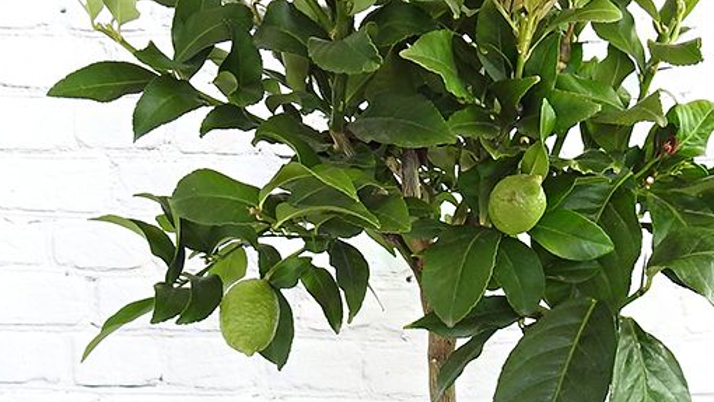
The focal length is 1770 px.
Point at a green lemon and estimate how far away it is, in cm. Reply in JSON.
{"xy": [249, 315], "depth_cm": 102.8}
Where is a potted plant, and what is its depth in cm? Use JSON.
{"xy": [496, 233], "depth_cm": 104.8}
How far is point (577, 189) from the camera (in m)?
1.062
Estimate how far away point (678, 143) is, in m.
1.082
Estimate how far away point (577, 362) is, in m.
1.050
